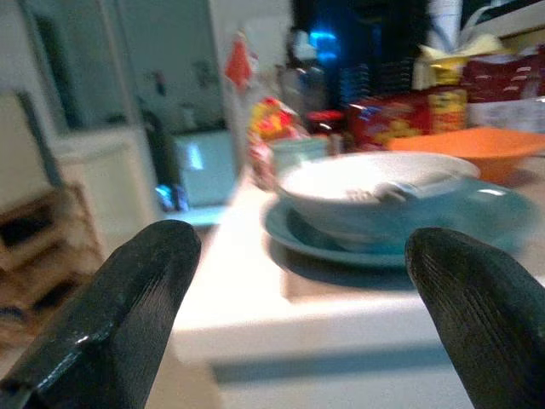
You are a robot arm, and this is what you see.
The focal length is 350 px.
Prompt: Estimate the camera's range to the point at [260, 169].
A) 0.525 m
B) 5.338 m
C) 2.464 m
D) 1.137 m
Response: A) 0.525 m

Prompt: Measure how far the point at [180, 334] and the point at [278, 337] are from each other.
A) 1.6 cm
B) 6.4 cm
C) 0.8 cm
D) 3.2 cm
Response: B) 6.4 cm

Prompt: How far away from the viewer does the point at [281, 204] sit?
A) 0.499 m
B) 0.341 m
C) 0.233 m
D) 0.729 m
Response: B) 0.341 m

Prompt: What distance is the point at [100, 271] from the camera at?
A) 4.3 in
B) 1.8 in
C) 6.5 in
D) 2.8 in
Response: D) 2.8 in

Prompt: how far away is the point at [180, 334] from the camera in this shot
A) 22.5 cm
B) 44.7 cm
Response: A) 22.5 cm

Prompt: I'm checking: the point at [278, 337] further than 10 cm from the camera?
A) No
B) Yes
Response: B) Yes

